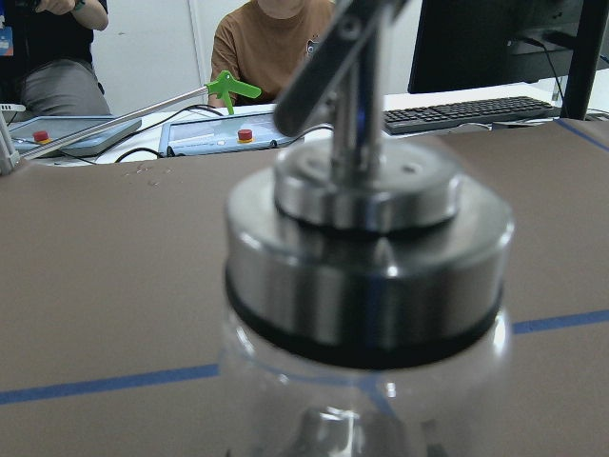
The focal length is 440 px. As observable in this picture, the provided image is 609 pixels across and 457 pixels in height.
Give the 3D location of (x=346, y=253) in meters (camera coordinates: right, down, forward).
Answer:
(0.024, 0.015, 0.255)

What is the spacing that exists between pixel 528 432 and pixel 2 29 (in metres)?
1.715

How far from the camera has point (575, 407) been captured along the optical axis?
0.792 ft

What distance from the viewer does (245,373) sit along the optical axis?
0.267 metres

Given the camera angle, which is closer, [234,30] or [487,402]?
[487,402]

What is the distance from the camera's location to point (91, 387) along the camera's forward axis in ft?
0.874

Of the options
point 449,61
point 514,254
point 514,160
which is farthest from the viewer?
point 449,61

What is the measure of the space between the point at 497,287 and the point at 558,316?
0.142 ft

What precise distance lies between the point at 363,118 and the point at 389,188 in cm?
4.7

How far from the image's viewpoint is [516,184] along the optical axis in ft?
1.645

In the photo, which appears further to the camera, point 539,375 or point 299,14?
point 299,14

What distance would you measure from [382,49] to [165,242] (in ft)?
0.888

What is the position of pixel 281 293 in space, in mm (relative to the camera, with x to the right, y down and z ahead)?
(-15, 39, 260)

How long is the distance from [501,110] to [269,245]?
0.957m

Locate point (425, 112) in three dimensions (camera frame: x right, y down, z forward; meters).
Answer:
(0.289, -0.275, 1.059)

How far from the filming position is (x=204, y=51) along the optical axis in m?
2.335

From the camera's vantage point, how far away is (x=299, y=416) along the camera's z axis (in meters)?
0.237

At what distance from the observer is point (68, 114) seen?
128.7 centimetres

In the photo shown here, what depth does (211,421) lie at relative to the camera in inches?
9.55

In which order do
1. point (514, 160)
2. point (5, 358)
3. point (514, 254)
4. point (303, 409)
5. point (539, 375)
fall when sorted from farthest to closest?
point (514, 160)
point (514, 254)
point (5, 358)
point (539, 375)
point (303, 409)

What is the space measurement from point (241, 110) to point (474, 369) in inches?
40.32

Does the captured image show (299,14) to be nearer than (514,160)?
No

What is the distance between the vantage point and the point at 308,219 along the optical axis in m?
0.278
